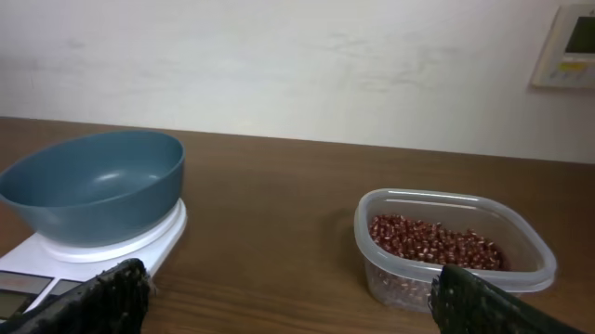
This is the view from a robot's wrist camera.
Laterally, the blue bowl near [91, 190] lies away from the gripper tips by 0.253 meters to the left.
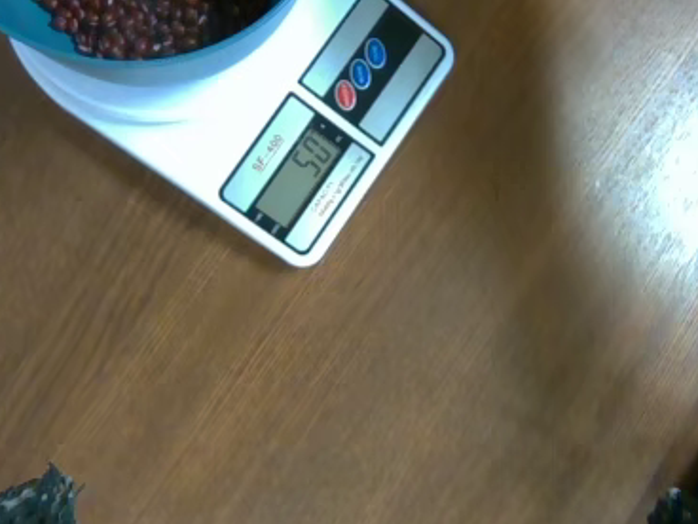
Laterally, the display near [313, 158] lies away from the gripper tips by 0.030 meters to the left.
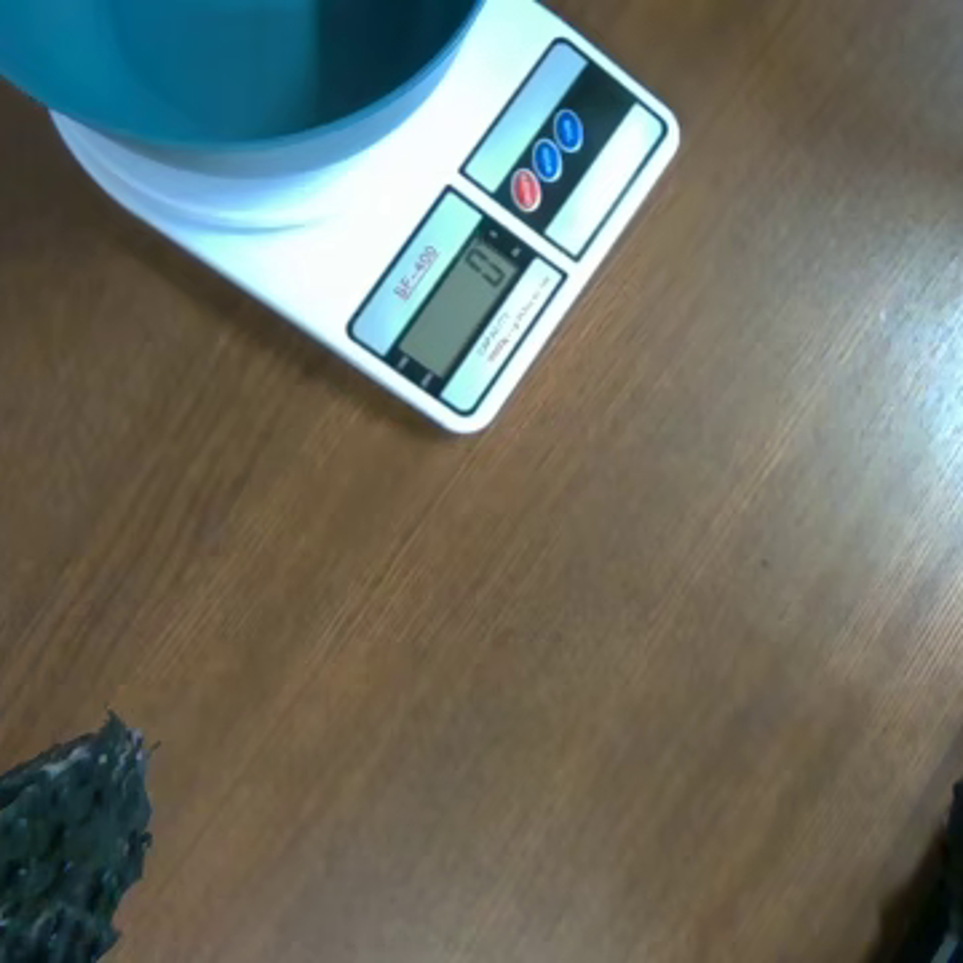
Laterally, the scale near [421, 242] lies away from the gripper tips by 0.052 meters to the left.
